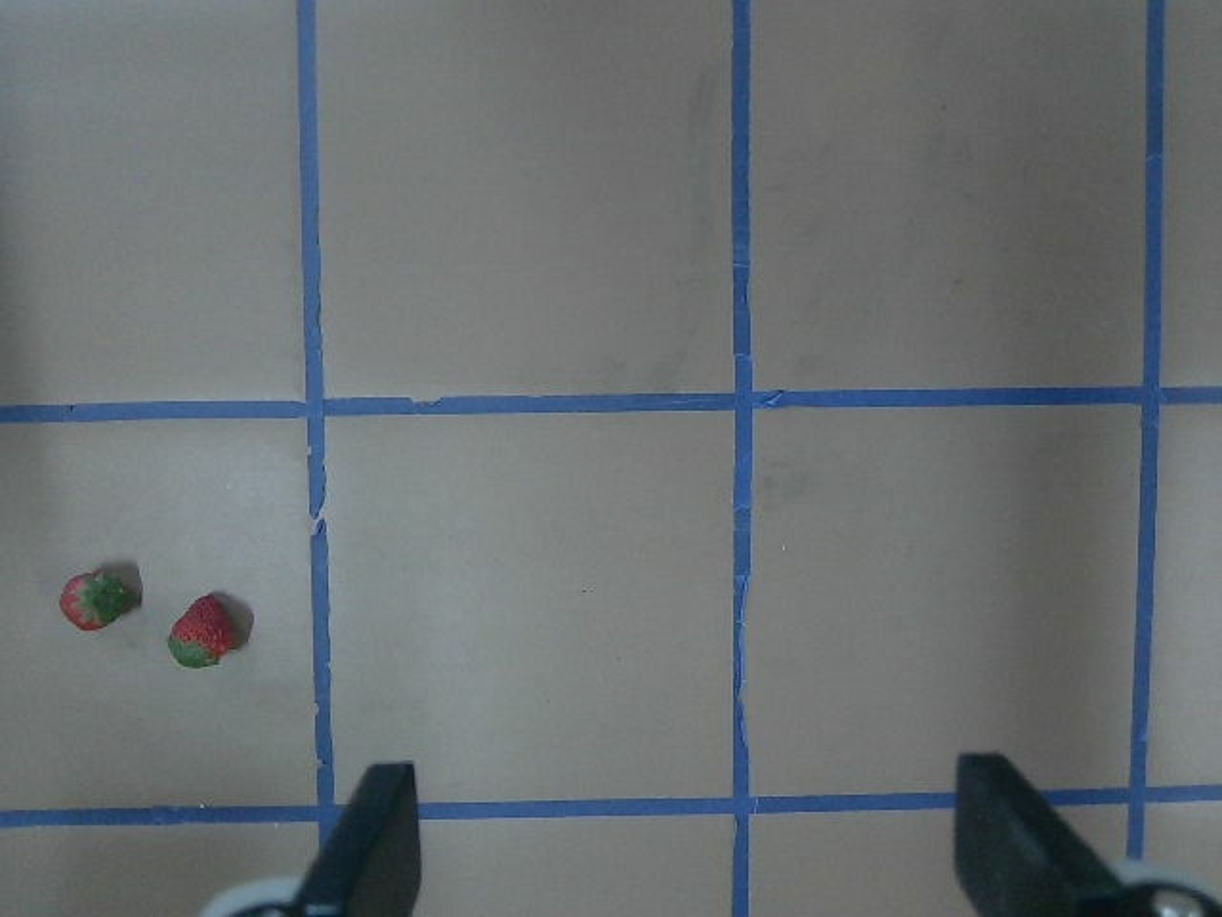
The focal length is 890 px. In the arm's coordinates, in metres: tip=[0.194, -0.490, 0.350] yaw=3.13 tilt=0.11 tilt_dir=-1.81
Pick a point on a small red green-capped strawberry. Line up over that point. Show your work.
Small red green-capped strawberry: pixel (96, 597)
Going straight down, the gripper lands at: (627, 562)
Error right in the picture ≈ -0.291 m
Error up in the picture ≈ -0.009 m
Picture right, in the arm's axes = (cos(yaw), sin(yaw)) = (cos(3.13), sin(3.13)) = (-1.000, 0.012)
Picture up, in the arm's axes = (-sin(yaw), cos(yaw)) = (-0.012, -1.000)
Move = error right · picture right + error up · picture up = -0.291 · (-1.000, 0.012) + (-0.009) · (-0.012, -1.000) = (0.291, 0.006) m
Goal = tip + move = (0.194, -0.490) + (0.291, 0.006) = (0.485, -0.484) m
Length of the move = √(0.291² + 0.006²) = 0.291 m
Lined up before the move (within 0.02 m)? 0.291 ≥ 0.02, so no
